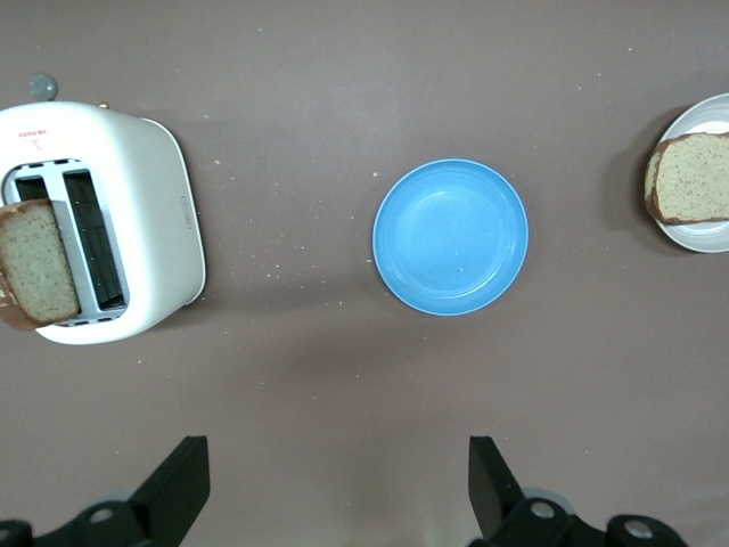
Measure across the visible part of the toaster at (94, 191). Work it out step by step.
Real span ≈ 21.4 cm
Edges: (75, 102), (127, 336)
Span in the image = √((127 − 75)² + (336 − 102)²) = 240 px
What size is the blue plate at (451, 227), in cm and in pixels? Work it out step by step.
Real span ≈ 19.9 cm
Edges: (450, 158), (450, 315)
Span in the image = 315 − 158 = 157 px
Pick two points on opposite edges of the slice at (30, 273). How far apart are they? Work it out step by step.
Real span ≈ 10.2 cm
Edges: (13, 204), (43, 325)
Span in the image = √((43 − 13)² + (325 − 204)²) = 125 px
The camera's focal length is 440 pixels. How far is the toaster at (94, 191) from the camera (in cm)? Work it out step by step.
Depth = focal length × real span / span in the image = 440 × 21.4 / 240 = 39.2 cm
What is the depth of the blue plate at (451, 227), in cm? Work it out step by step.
Depth = focal length × real span / span in the image = 440 × 19.9 / 157 = 55.8 cm
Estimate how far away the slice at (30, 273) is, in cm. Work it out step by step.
Depth = focal length × real span / span in the image = 440 × 10.2 / 125 = 35.9 cm
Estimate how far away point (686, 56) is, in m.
0.550
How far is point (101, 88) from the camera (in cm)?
52.2
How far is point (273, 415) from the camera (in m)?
0.619
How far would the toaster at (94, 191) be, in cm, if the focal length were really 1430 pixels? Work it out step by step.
Depth = focal length × real span / span in the image = 1430 × 21.4 / 240 = 127.5 cm
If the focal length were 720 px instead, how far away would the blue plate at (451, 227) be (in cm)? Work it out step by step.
Depth = focal length × real span / span in the image = 720 × 19.9 / 157 = 91.3 cm
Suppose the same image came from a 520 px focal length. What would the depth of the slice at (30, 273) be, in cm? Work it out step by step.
Depth = focal length × real span / span in the image = 520 × 10.2 / 125 = 42.4 cm
